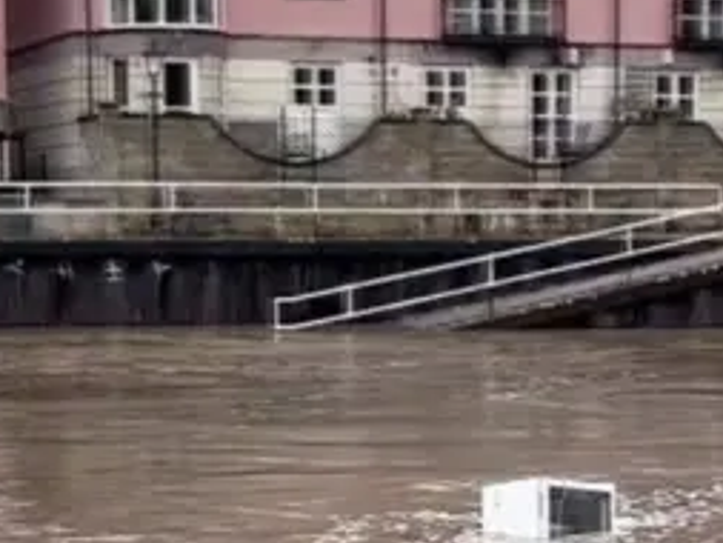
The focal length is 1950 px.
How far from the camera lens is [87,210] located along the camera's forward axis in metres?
31.1

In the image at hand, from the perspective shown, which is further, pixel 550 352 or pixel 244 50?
pixel 244 50

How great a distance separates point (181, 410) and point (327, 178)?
61.5ft

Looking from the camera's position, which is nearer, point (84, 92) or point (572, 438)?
point (572, 438)

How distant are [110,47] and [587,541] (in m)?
31.9

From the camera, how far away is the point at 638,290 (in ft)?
99.7

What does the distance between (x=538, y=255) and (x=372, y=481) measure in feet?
58.4

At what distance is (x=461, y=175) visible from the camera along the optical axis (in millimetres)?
38780

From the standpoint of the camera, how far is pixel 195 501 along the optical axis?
13.9m

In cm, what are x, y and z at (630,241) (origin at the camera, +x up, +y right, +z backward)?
(50, 451, -3267)

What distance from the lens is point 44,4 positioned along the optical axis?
4567cm

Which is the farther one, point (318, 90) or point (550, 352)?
point (318, 90)

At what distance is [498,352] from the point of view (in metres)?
26.4

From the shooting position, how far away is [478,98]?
146ft

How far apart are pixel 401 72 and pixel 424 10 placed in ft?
5.24

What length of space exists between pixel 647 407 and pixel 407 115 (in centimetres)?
1989

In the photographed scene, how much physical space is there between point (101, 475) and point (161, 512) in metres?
1.97

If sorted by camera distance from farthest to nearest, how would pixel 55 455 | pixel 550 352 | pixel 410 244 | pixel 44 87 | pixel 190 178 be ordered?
1. pixel 44 87
2. pixel 190 178
3. pixel 410 244
4. pixel 550 352
5. pixel 55 455

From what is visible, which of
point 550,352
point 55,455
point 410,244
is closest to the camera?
point 55,455

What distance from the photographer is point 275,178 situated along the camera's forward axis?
3902cm

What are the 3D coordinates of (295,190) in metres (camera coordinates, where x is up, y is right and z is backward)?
(1.46, -1.17, -35.13)

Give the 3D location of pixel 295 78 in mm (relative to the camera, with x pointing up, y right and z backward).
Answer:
(4318, -1466, -43897)

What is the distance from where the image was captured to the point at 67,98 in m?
43.9
